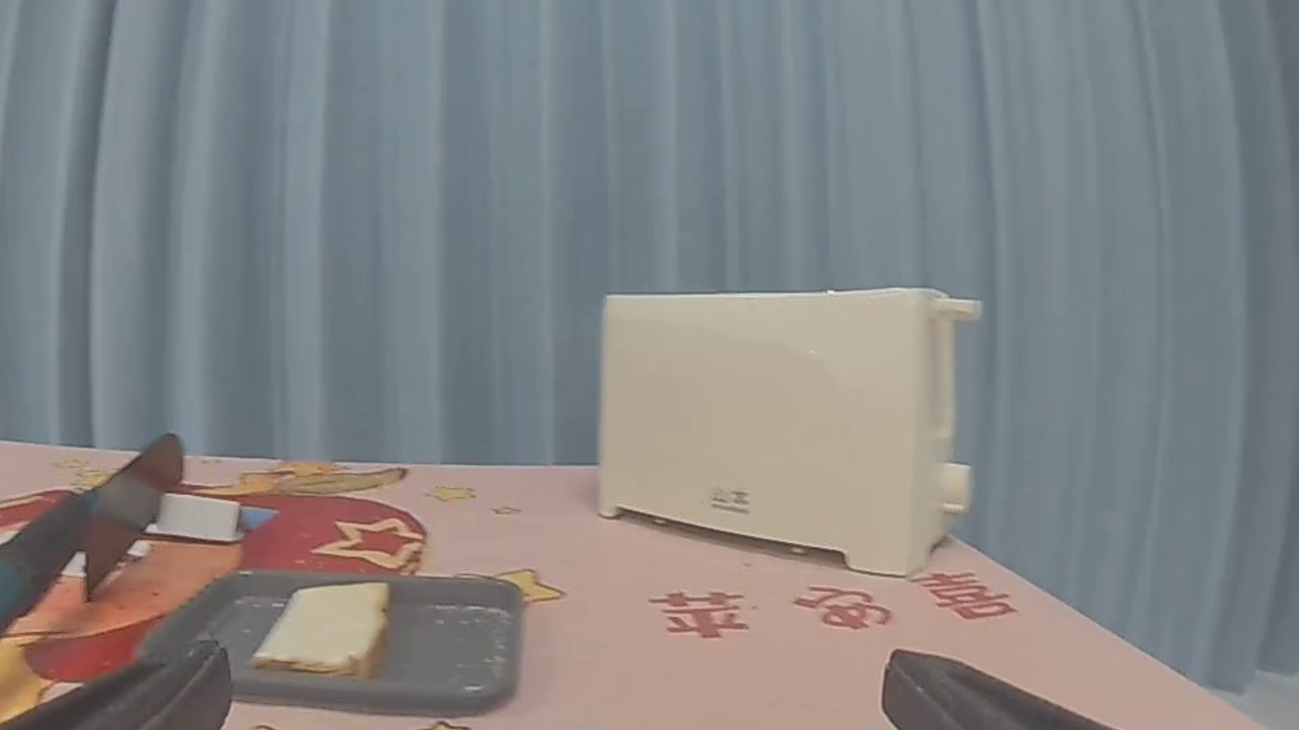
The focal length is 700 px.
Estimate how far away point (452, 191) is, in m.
1.139
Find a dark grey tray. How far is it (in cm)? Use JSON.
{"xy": [459, 628], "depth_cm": 31.0}
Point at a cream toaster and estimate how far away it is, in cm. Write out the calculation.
Position in the image: (799, 420)
Opposite edges: (784, 542), (792, 293)
Apparent span = sqrt((792 - 784)**2 + (542 - 293)**2) = 249 px
True span ~ 15.0 cm
Distance = focal length * true span / apparent span = 700 * 15.0 / 249 = 42.2 cm
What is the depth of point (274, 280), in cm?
118.2
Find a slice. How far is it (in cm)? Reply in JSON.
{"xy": [334, 628], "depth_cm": 27.9}
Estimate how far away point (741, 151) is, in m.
1.149
